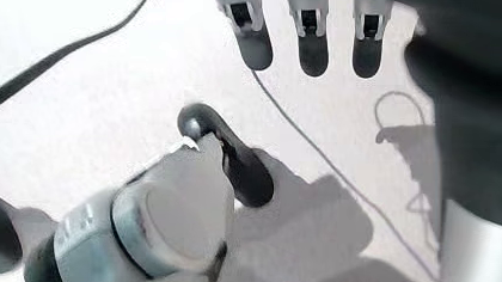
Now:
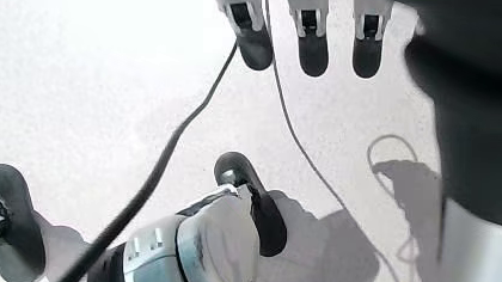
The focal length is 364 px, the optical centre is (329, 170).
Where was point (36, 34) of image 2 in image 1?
out of view
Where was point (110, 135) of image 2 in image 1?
[58, 101]
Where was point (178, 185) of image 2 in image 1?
[144, 146]
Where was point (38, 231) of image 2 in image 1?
[5, 216]
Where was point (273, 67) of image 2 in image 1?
hidden
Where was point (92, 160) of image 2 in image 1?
[45, 132]
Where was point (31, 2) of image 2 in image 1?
out of view
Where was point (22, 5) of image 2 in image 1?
out of view
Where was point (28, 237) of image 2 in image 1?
out of view
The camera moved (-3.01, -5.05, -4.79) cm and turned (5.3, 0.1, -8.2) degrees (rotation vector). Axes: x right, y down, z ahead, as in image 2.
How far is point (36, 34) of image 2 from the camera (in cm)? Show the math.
In image 1: out of view, so can't triangulate
Depth by eye ≈ 59.1 cm
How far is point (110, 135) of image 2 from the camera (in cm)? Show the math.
In image 1: (58, 101)
Lens distortion: too large to triangulate
Depth by eye ≈ 62.5 cm
